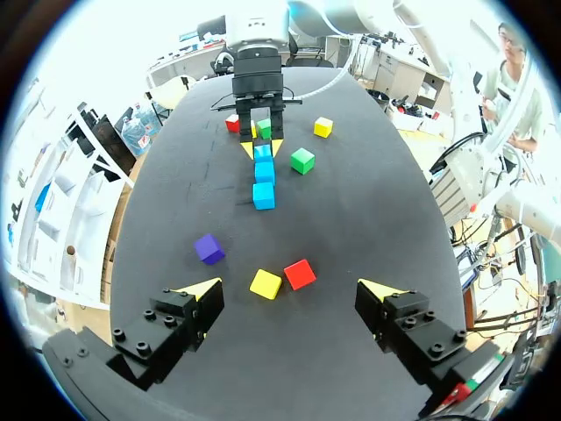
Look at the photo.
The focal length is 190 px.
Ranked by vertical place in the image, with rank 1 nearest the top edge, which of the purple cube located at (207, 246) or the green cube located at (302, 160) has the higher-numbered rank?
a: the green cube
b: the purple cube
-> b
Reading the picture like a line of English text, which of the purple cube located at (207, 246) or the green cube located at (302, 160) would you reach last?
a: the purple cube
b: the green cube
-> b
If the image were spun half a turn in its own plane, would the small red cube located at (301, 275) lie to the left or right of the purple cube located at (207, 246)?
a: right
b: left
-> b
If the picture loses rows of pixels from its bottom, does the small red cube located at (301, 275) outlast the green cube located at (302, 160)?
a: yes
b: no
-> b
